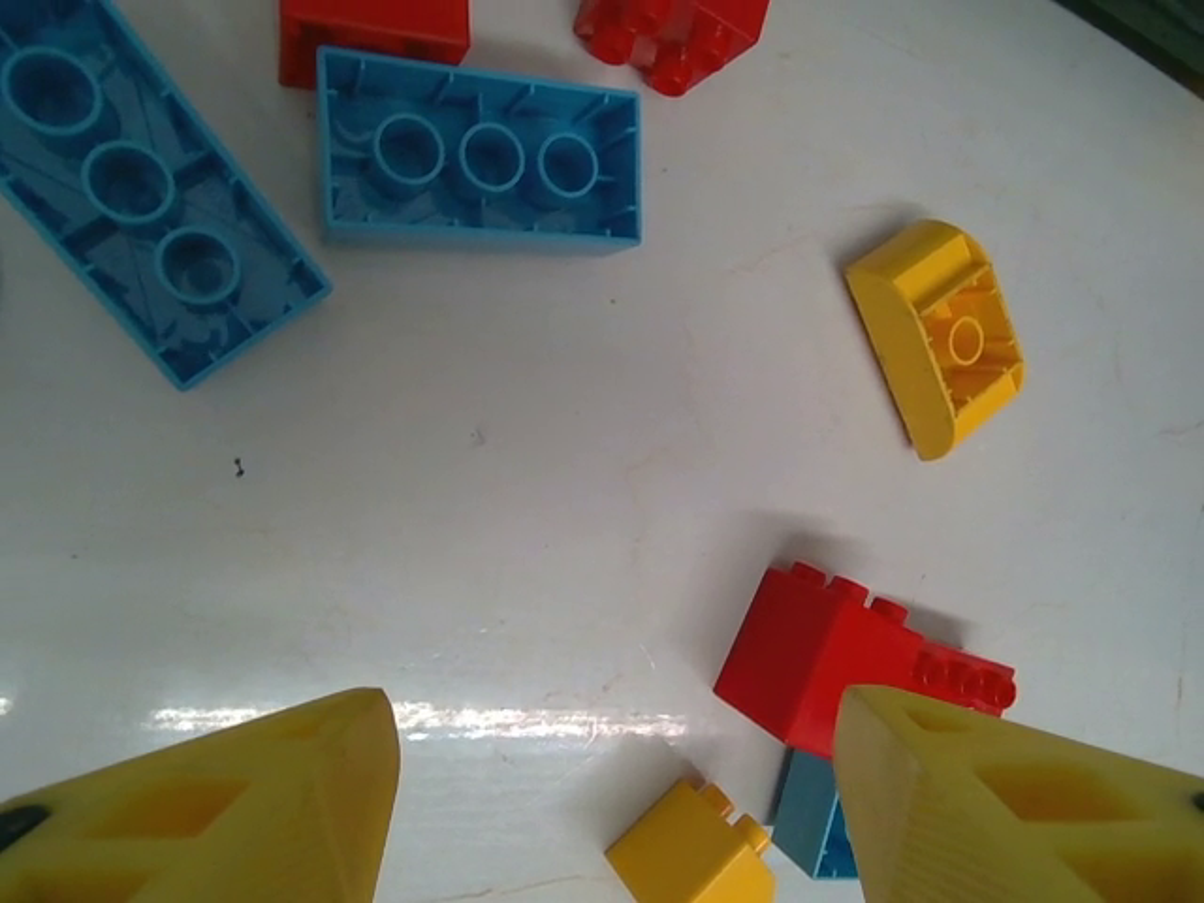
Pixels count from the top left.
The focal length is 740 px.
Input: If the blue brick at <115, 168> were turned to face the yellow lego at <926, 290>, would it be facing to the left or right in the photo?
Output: right
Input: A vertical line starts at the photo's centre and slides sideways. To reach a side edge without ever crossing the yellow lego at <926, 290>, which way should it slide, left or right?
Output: left
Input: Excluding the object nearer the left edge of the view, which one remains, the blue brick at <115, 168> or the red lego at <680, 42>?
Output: the red lego
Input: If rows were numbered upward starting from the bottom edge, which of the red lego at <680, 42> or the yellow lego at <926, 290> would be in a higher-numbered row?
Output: the red lego
